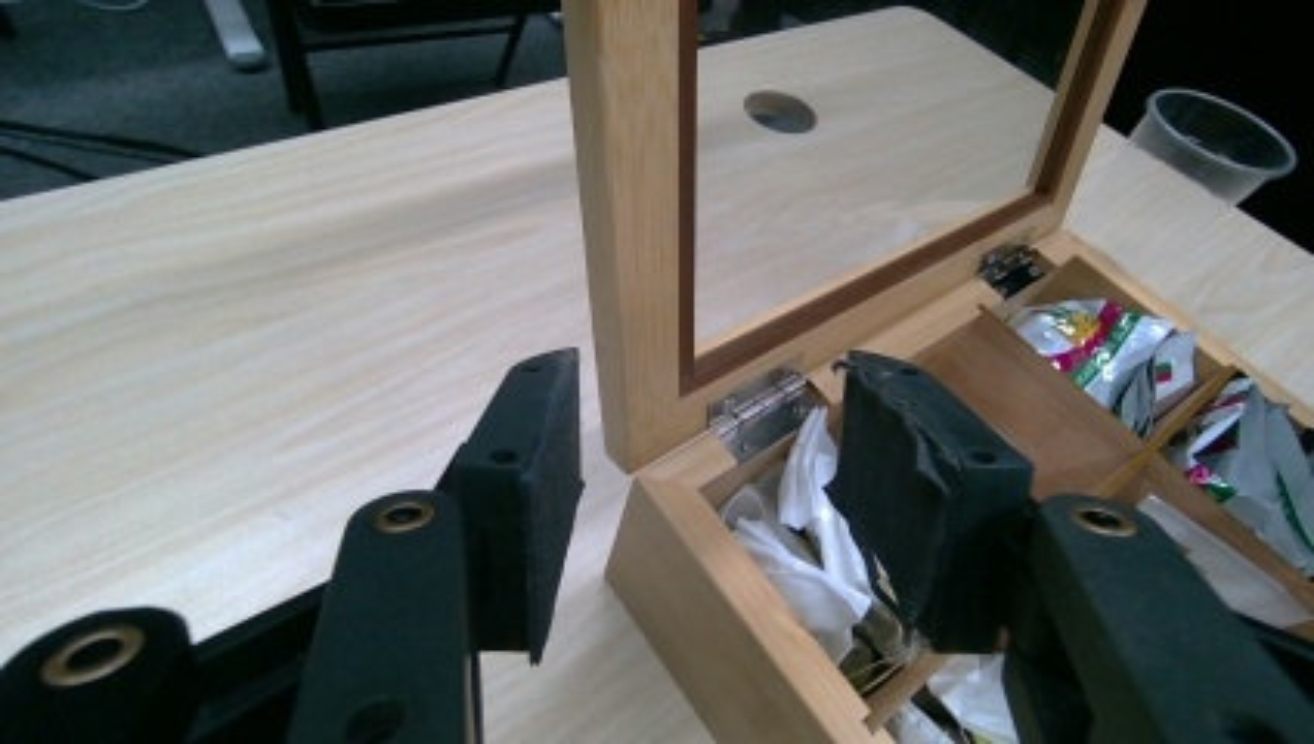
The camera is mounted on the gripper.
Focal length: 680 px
Could you estimate the x, y, z coordinates of the lid relative to the camera? I'd like them in inches, and the axes are x right, y up, z backward.
(1.8, 2.3, -7.3)

Give the position of the cup in the camera frame (x right, y up, z backward), in inches.
(11.7, 4.3, -13.3)

Report the vector from the camera to the metal hinge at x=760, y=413 as three numbers in inches, with axes x right, y up, z backward.
(1.2, -0.5, -7.8)

